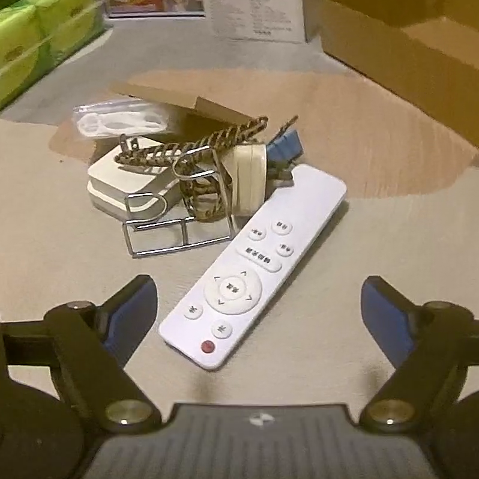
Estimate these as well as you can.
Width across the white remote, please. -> Approximately 4.0 cm
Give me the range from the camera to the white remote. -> Approximately 24.3 cm
